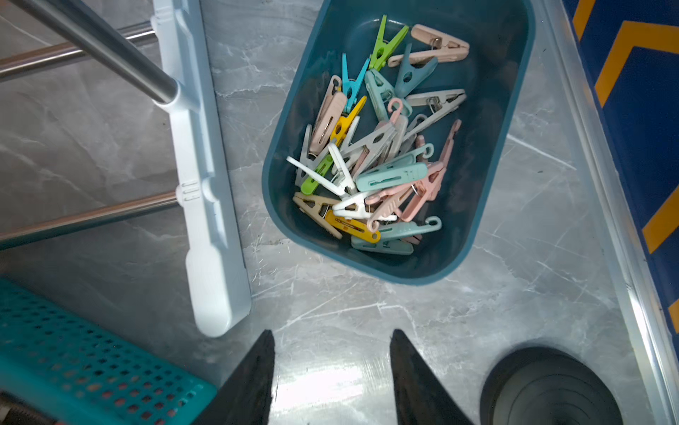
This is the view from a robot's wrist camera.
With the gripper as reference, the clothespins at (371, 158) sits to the right.
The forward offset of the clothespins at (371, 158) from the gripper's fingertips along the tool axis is 14.5cm.
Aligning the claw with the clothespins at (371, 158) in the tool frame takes 3.3cm to the right and 3.0cm up.
